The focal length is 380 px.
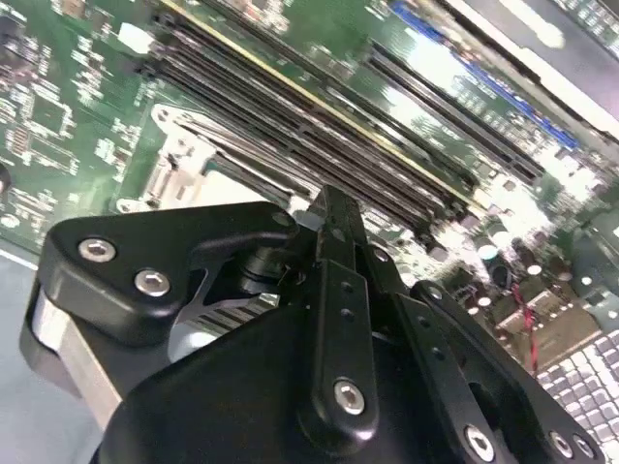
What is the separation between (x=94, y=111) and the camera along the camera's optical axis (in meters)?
0.170

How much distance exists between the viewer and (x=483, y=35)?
8.0 cm

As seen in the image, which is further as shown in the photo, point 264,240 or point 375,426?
point 264,240

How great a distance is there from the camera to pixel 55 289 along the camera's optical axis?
0.218 feet

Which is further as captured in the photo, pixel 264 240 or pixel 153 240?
pixel 264 240

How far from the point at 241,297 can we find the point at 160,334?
3.7 cm

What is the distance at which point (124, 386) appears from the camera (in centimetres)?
6.2

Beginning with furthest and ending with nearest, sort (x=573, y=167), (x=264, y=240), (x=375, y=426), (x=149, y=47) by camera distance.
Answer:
(x=573, y=167) → (x=149, y=47) → (x=264, y=240) → (x=375, y=426)

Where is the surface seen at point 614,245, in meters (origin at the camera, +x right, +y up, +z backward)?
(0.133, -0.006, -0.166)

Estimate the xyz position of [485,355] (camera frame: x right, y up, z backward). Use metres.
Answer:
(0.045, -0.032, -0.097)

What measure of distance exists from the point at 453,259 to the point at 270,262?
0.416 feet

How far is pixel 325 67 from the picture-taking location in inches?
5.98

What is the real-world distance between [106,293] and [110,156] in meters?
0.140

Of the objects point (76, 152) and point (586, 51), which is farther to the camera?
point (76, 152)

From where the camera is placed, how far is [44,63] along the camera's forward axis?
0.160 meters

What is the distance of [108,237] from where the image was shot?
74mm

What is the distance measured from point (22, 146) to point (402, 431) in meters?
0.207

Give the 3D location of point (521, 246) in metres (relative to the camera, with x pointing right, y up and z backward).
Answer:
(0.107, -0.007, -0.192)

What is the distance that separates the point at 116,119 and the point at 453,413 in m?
0.174

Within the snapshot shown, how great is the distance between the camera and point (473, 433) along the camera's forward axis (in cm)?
6.7

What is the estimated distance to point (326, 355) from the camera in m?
0.069

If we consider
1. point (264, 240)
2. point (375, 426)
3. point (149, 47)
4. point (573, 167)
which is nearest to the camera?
point (375, 426)

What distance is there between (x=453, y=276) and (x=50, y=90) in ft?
0.701
